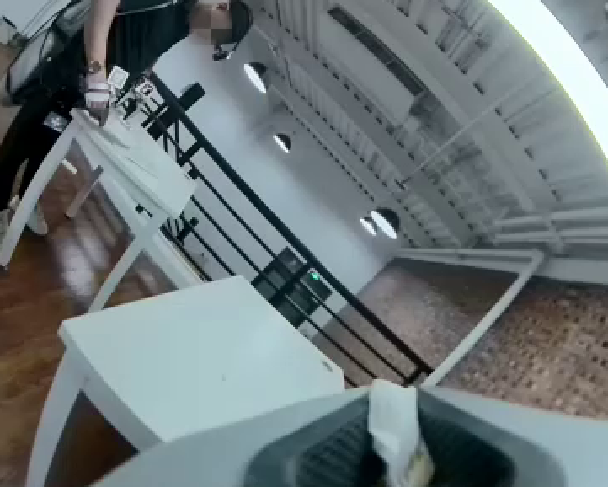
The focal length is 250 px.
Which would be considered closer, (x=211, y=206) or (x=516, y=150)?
(x=516, y=150)

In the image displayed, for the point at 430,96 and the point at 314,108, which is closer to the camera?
the point at 430,96

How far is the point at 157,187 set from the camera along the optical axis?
1.059 meters

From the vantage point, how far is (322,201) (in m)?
5.310

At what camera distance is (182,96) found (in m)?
3.455

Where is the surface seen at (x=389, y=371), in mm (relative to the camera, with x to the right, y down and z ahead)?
(937, 1504, 2621)

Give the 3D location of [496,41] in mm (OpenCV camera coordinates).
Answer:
(1250, -1544, 1243)

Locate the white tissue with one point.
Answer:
(393,425)

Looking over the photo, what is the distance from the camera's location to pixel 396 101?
7.631 feet

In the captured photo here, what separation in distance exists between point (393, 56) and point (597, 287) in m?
2.770

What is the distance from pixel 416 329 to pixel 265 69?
426.5cm

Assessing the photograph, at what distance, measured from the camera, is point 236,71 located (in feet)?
15.225

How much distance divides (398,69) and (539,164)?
162.0 centimetres

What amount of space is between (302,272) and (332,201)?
11.337 feet

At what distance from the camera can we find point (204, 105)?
486.1 cm

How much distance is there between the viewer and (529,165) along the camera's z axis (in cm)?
161.0

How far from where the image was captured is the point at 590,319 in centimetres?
96.3

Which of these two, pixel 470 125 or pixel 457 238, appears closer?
pixel 470 125
